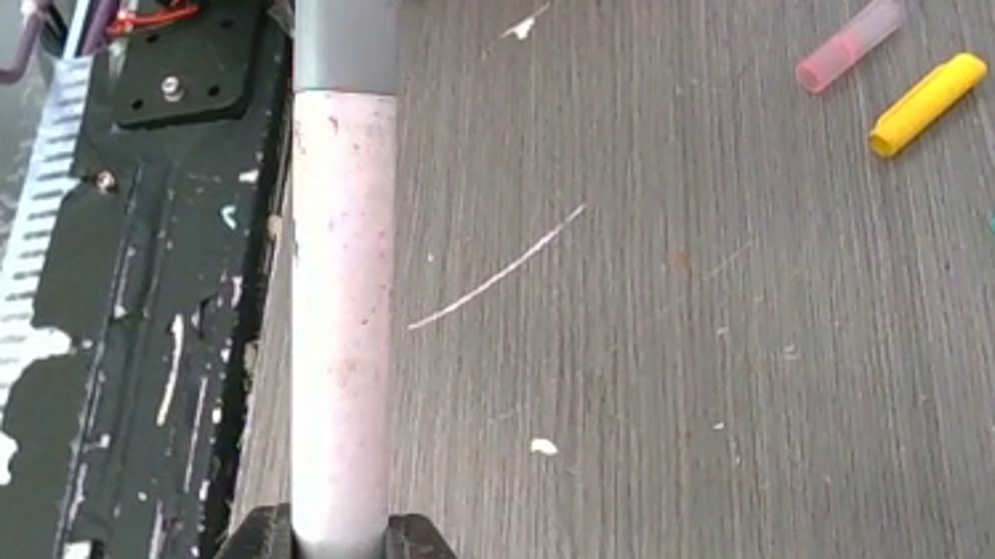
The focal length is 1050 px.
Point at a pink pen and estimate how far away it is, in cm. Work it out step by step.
Pixel: (852, 43)
Endpoints: (801, 86), (897, 5)
Apparent size = √((897 − 801)² + (86 − 5)²) = 126 px
Physical size ≈ 4.4 cm
Depth = focal length × physical size ÷ apparent size = 1050 × 4.4 ÷ 126 = 36.7 cm
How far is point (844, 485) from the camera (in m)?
0.317
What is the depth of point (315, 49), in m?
0.120
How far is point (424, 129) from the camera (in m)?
0.433
